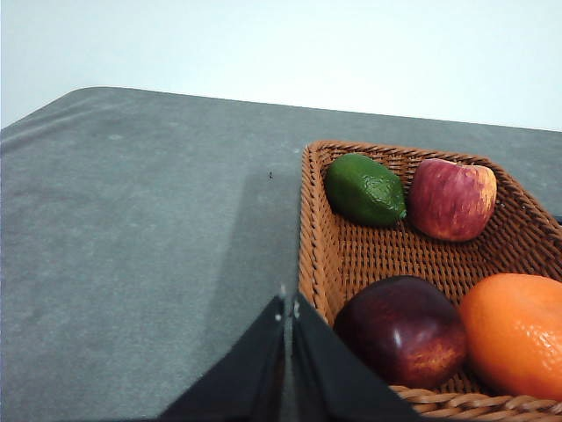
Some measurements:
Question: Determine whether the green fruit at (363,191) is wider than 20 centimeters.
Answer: No

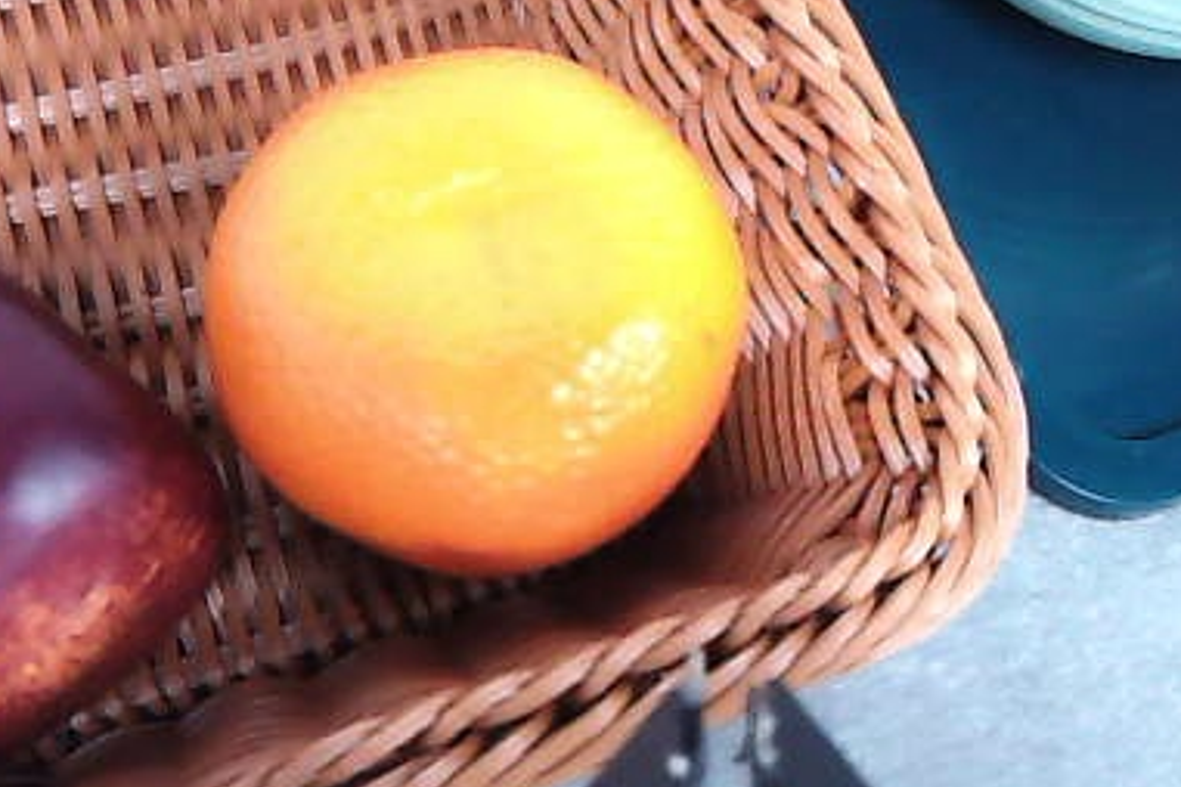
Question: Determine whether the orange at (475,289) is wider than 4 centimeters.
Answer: Yes

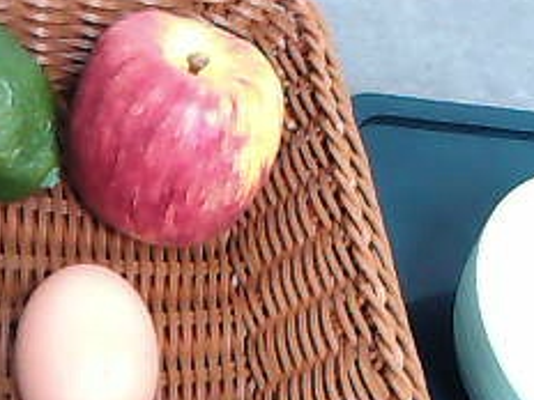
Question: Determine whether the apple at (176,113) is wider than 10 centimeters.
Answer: No

